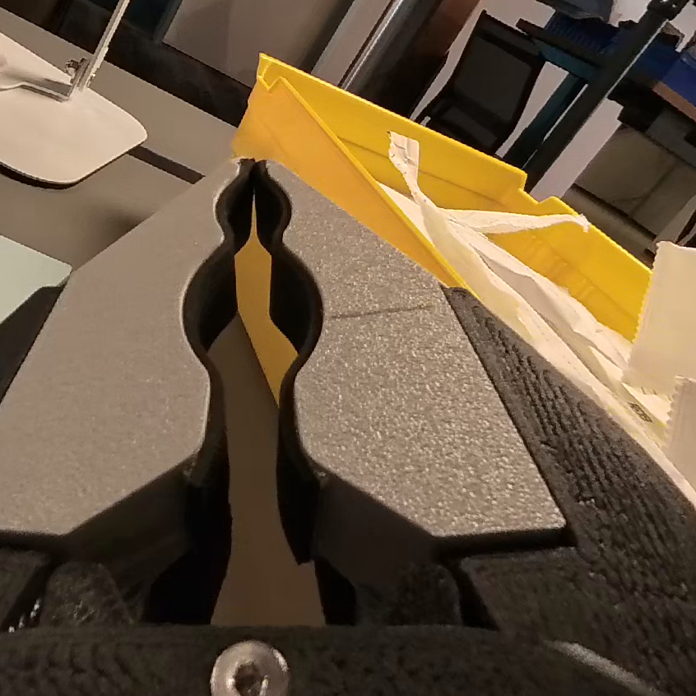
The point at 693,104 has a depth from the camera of 79.1 inches.
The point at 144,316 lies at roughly 3.5 inches from the camera.
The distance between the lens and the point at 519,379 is 3.4 inches.
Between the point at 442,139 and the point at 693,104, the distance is 77.7 inches.
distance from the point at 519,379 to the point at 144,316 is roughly 1.9 inches
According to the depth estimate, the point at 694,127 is 81.7 inches from the camera.
